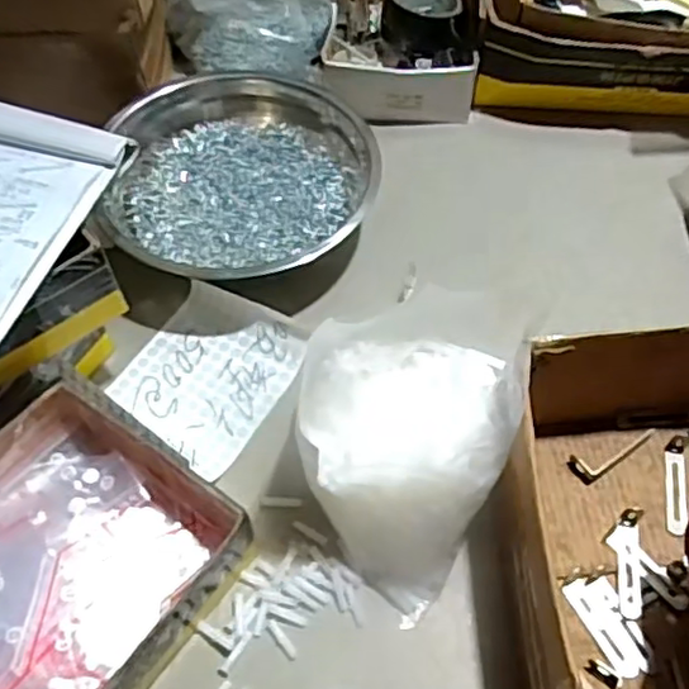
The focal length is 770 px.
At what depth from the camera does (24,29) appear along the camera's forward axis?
2.289 ft

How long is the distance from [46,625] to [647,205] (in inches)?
24.57

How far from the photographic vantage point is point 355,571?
551 mm

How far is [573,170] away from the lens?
30.11 inches

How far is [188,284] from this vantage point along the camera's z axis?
69.2cm

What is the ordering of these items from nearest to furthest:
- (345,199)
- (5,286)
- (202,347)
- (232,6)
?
(5,286)
(202,347)
(345,199)
(232,6)

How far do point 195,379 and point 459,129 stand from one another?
38.2 centimetres

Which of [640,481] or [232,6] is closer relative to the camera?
[640,481]

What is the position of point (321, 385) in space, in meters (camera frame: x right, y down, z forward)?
(-0.016, 0.029, 0.537)

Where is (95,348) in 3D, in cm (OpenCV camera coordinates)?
(-20.2, 0.4, 64.5)

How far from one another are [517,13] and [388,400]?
1.438 feet

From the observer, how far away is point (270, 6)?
2.635ft

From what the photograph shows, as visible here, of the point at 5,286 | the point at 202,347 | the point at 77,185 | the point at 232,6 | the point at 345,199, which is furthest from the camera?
the point at 232,6

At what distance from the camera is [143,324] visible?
66.9 cm

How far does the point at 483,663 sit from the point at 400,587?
7.4 cm

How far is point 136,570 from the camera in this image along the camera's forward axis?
52.7 cm

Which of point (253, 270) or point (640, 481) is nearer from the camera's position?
point (640, 481)

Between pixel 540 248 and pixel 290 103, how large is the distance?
0.264 m

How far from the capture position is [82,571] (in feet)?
1.690

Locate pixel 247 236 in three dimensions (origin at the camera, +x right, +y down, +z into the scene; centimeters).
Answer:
(-8.7, -9.8, 70.4)

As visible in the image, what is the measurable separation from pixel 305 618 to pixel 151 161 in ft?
1.464

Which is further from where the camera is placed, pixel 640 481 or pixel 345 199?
pixel 345 199

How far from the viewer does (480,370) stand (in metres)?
0.561
